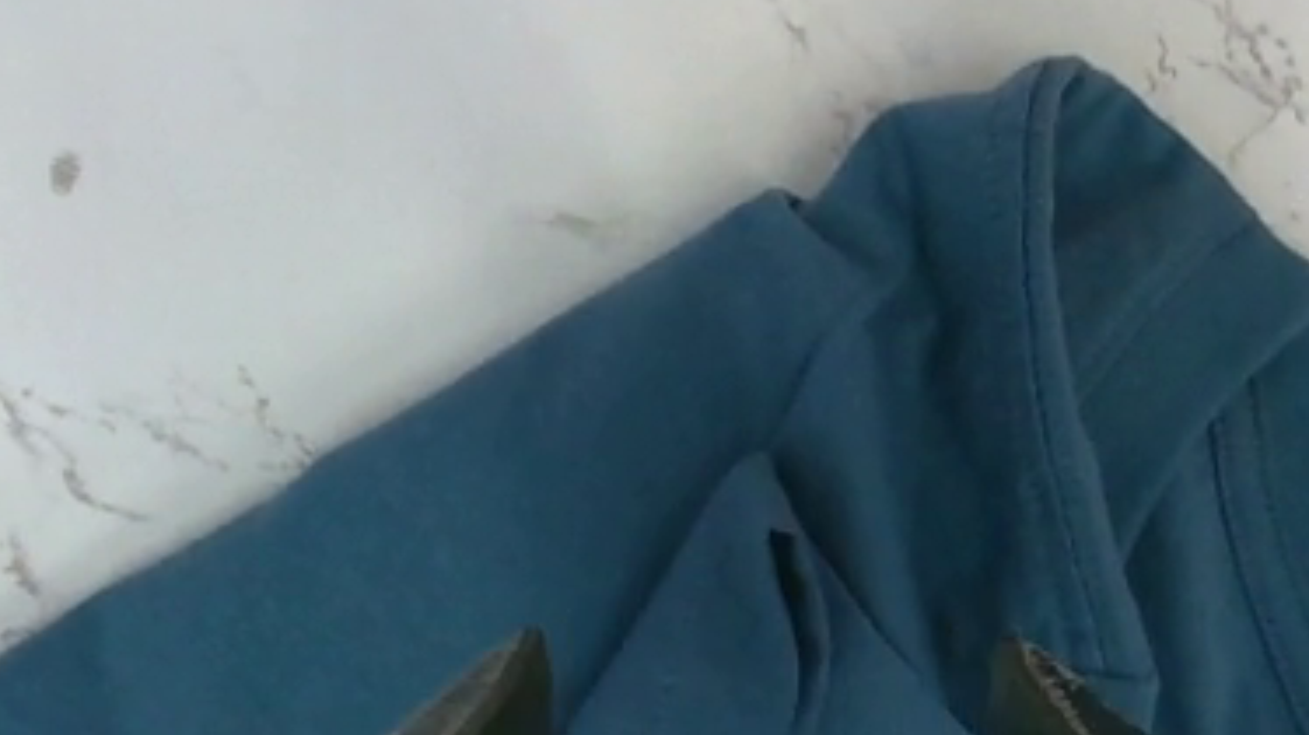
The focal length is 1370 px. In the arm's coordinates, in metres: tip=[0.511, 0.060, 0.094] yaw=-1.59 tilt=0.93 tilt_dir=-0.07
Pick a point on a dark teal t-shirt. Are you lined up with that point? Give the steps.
Dark teal t-shirt: pixel (1013, 386)
Spot straight below the gripper: (746, 649)
Offset right in the picture ~ 0.038 m
Offset up in the picture ~ 0.039 m
Picture right, in the arm's axes = (cos(yaw), sin(yaw)) = (cos(-1.59), sin(-1.59)) = (-0.019, -1.000)
Picture up, in the arm's axes = (-sin(yaw), cos(yaw)) = (1.000, -0.019)
Move = offset right * picture right + offset up * picture up = 0.038 * (-0.019, -1.000) + 0.039 * (1.000, -0.019) = (0.038, -0.039) m
Target = tip + move = (0.511, 0.060) + (0.038, -0.039) = (0.549, 0.021) m
Length of the move = sqrt(0.038**2 + (-0.039)**2) = 0.054 m
Lined up (within 0.02 m)? 0.054 >= 0.02, so no
